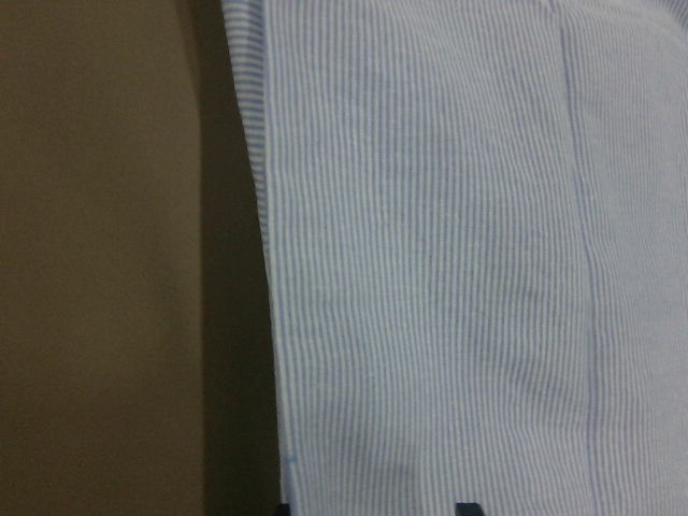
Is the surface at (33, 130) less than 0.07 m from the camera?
No

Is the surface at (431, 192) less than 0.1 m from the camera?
No

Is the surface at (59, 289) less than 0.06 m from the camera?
No

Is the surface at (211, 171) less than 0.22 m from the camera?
Yes

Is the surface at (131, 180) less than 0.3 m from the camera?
Yes

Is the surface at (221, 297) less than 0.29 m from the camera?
Yes

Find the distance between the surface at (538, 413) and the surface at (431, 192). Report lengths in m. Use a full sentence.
The estimated distance from the surface at (431, 192) to the surface at (538, 413) is 0.091 m.

